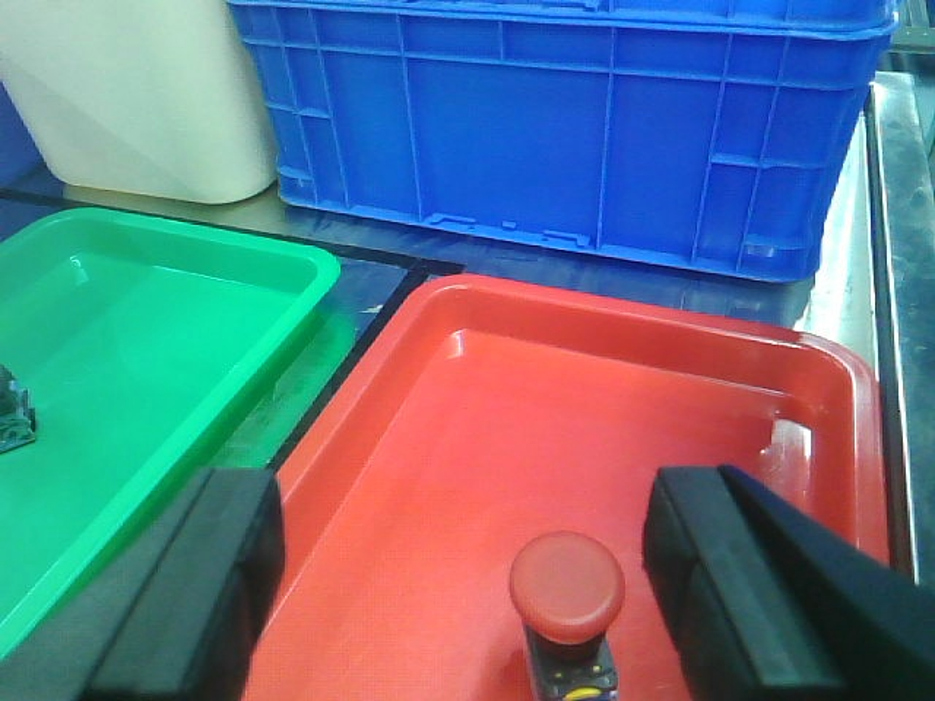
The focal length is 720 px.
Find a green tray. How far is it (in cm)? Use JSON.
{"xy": [148, 327], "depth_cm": 48.2}
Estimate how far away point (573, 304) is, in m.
0.42
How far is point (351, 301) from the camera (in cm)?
49.5
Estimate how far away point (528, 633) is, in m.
0.26
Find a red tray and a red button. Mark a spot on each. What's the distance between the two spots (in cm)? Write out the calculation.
Red tray: at (512, 412), depth ~ 40.1 cm
Red button: at (566, 577), depth ~ 23.9 cm
Gap in the image plane ~ 3.6 cm
Depth gap = 40.1 - 23.9 = 16.2 cm
Total distance = sqrt(gap in the image plane**2 + depth gap**2) = sqrt(3.6**2 + 16.2**2) = 16.6 cm
